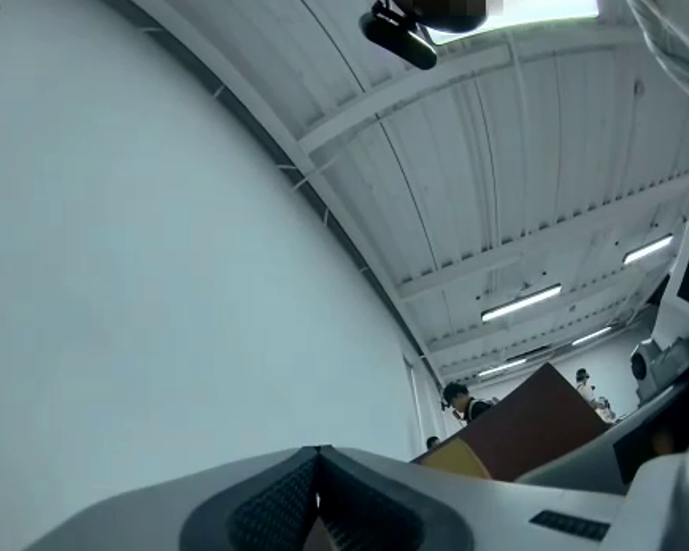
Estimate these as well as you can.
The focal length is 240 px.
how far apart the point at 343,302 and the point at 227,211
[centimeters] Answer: Straight line: 92.0 cm.
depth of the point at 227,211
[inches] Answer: 32.3 in.
